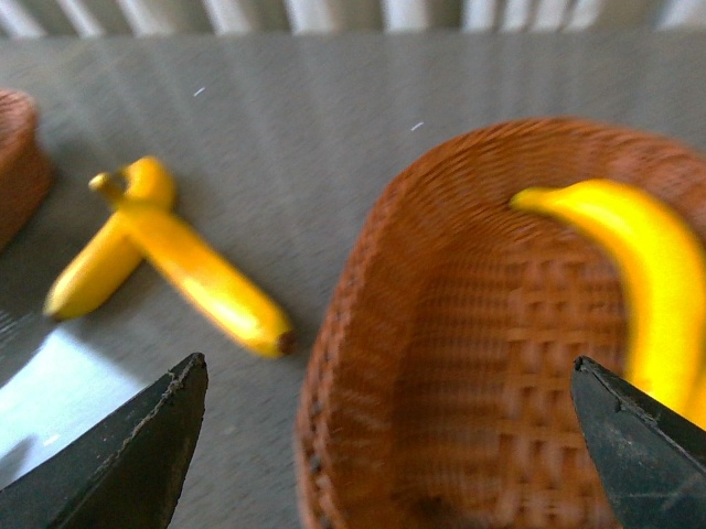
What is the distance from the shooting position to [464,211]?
1.126 feet

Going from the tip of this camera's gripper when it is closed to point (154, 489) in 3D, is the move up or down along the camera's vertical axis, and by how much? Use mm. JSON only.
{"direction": "down", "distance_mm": 17}

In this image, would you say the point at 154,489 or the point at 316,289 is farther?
the point at 316,289

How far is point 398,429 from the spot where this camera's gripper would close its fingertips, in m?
0.18

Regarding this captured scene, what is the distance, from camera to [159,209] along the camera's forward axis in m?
0.36

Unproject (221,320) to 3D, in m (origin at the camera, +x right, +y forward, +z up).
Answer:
(-0.092, 0.306, -0.035)

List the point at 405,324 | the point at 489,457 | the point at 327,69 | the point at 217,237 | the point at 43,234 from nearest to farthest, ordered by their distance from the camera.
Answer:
the point at 489,457 < the point at 405,324 < the point at 217,237 < the point at 43,234 < the point at 327,69

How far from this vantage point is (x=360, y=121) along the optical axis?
0.48 metres

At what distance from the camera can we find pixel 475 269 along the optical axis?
31.9 centimetres

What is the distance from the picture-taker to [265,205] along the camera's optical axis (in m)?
0.41

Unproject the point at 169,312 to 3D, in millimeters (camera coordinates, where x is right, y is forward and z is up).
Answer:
(-148, 353, -34)

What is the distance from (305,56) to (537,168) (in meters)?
0.39

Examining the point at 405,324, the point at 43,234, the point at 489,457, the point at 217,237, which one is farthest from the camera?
the point at 43,234

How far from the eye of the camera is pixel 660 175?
0.29 m

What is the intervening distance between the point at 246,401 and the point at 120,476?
9.47 inches

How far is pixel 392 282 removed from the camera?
29.2 cm

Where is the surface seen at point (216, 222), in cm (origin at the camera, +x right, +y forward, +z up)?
(-12.7, 41.0, 4.5)

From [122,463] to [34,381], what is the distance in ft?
1.11

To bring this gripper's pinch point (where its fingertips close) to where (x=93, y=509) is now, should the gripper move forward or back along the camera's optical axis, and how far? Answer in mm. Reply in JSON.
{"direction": "back", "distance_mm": 38}

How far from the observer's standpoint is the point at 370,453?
24.1 centimetres

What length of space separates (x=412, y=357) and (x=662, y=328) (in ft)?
0.46

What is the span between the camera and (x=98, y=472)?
0.06 metres

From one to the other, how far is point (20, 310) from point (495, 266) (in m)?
0.40

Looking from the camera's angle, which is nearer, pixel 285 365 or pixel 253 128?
pixel 285 365

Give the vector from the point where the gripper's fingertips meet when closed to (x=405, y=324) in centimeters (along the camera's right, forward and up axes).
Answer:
(2.7, 19.6, -1.4)

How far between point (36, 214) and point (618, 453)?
53.7 cm

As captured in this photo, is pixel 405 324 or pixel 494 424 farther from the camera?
pixel 405 324
